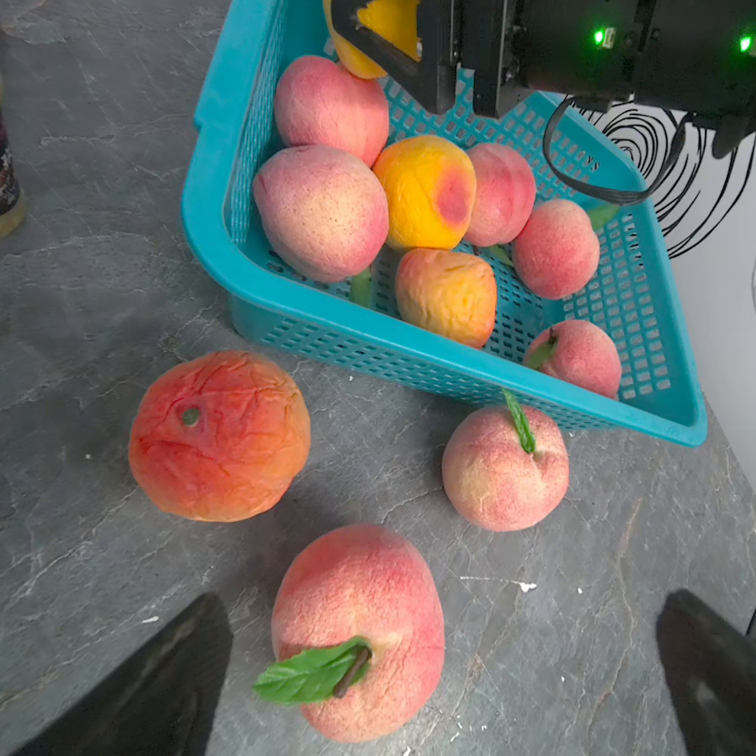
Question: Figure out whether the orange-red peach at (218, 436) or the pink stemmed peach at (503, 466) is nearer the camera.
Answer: the orange-red peach

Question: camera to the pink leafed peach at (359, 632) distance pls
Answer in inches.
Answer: It's 7.2 inches away.

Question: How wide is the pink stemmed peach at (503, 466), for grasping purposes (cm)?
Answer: It's about 7.7 centimetres across.

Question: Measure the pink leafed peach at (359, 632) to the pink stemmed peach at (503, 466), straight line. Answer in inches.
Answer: Just about 4.4 inches.

